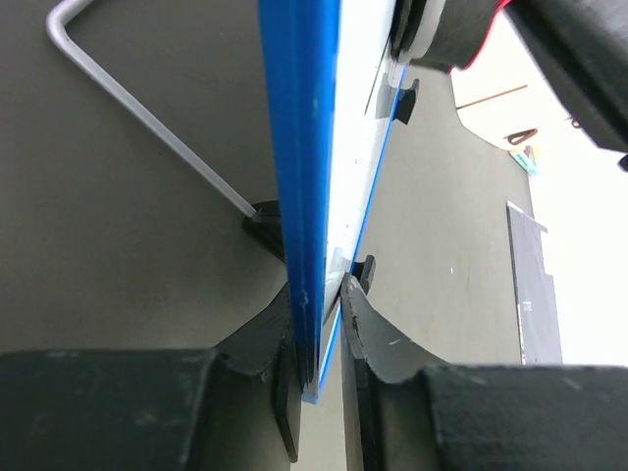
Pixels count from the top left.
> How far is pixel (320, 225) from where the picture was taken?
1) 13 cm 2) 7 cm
2
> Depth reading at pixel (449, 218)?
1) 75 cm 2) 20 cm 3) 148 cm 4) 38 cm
4
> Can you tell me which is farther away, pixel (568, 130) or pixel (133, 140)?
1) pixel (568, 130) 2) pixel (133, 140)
1
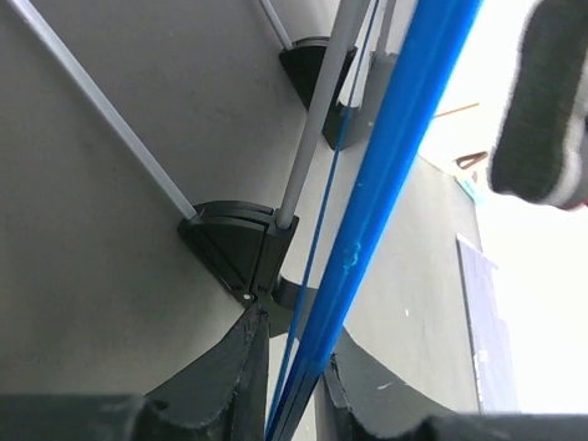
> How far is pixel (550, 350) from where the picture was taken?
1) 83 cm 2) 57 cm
1
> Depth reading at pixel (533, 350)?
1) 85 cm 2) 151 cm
1
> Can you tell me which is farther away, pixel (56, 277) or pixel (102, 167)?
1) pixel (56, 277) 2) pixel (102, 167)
2
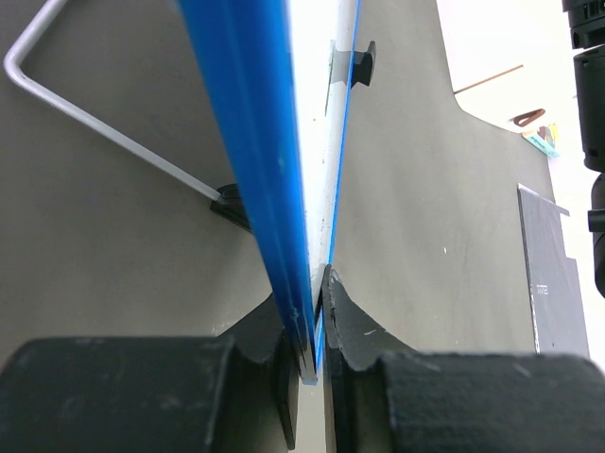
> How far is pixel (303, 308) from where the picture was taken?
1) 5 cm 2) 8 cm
2
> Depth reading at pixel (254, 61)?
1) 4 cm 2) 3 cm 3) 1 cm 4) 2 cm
1
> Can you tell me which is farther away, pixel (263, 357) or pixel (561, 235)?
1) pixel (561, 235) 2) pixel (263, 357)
1
